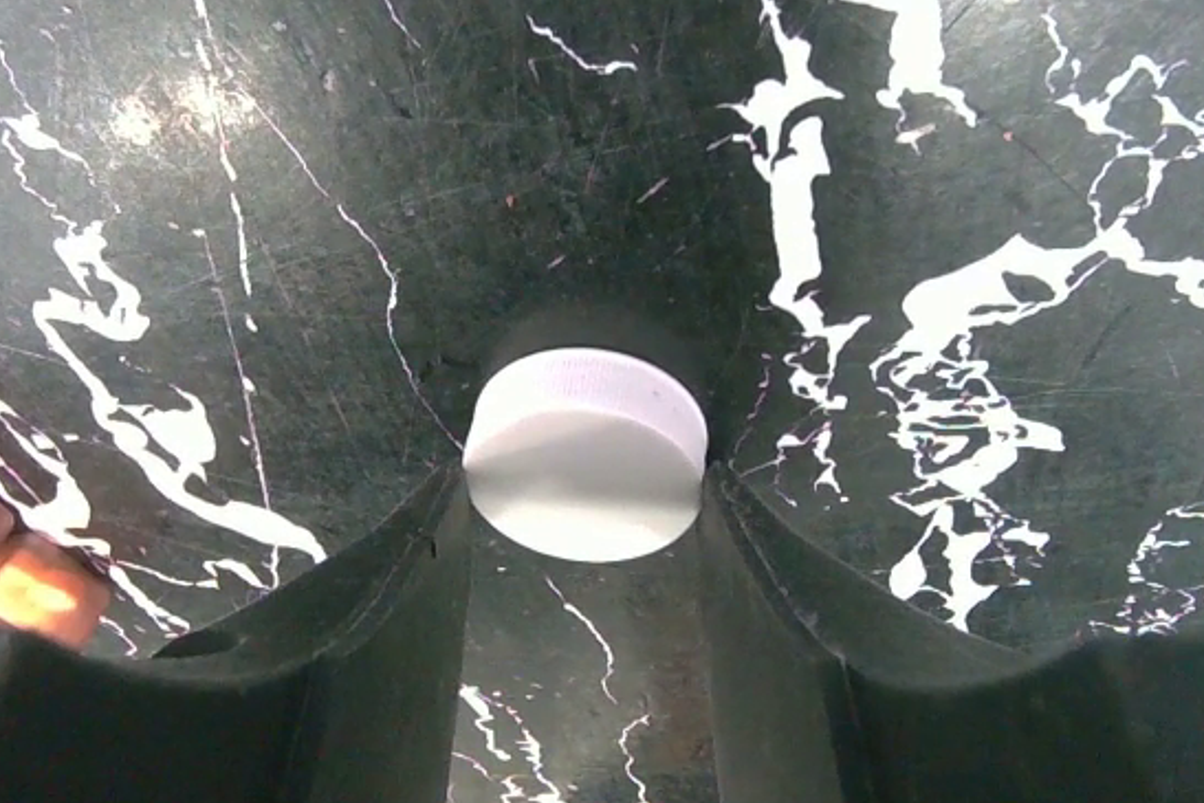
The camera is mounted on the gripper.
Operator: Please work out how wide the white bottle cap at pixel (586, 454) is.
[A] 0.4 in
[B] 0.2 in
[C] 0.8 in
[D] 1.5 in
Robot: D
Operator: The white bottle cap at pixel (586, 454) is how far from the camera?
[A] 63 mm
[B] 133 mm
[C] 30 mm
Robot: B
